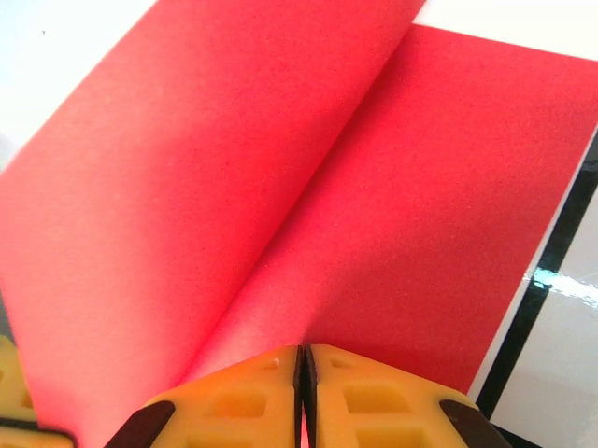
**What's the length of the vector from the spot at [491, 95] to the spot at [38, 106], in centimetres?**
~13.4 cm.

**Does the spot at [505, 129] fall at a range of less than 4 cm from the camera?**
No.

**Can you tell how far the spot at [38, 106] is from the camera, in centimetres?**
~12.1 cm.

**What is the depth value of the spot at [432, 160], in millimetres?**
~81 mm.

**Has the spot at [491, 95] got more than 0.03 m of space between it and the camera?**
Yes.

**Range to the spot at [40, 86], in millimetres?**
~120 mm.

